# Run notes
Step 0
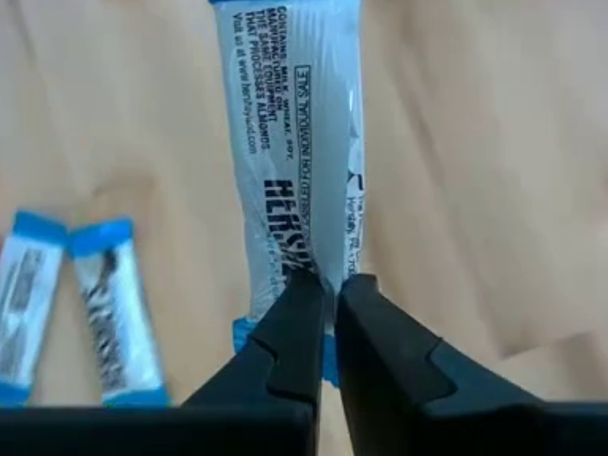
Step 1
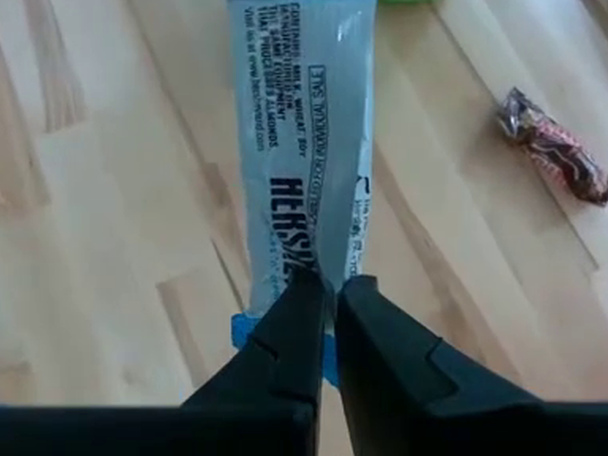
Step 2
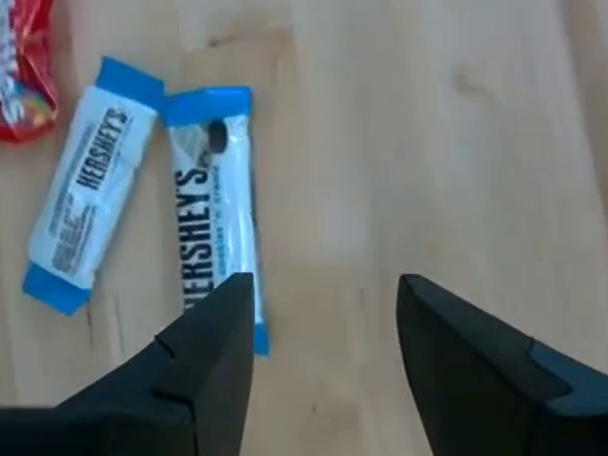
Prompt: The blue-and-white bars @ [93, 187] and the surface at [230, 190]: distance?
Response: 5.2 centimetres.

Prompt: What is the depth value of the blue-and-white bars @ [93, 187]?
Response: 18.7 centimetres.

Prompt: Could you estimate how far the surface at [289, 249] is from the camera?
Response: 18.2 centimetres.

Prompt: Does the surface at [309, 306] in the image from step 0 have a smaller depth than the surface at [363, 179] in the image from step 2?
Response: Yes.

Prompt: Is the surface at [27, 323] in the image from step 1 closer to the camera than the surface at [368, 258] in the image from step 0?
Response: No.

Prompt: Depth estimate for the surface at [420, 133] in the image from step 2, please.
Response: 17.4 centimetres.

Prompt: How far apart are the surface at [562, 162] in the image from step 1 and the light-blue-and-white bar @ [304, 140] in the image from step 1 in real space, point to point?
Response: 30.9 centimetres.

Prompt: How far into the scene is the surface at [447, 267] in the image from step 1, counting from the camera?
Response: 34.6 centimetres.

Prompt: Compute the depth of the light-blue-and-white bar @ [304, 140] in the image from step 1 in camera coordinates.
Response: 10.0 centimetres.

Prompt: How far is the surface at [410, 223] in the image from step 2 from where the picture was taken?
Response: 17.4 centimetres.

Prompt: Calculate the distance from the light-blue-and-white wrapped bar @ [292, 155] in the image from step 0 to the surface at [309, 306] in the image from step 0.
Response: 3.1 centimetres.

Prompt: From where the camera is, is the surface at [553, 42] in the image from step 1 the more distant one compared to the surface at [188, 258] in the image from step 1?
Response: Yes.

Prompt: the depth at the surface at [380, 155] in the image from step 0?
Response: 25.5 centimetres.

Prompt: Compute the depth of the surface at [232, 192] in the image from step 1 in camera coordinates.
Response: 34.8 centimetres.

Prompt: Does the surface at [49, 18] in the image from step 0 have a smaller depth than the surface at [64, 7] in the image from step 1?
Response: Yes.

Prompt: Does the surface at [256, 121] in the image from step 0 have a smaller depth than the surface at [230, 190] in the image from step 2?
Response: Yes.

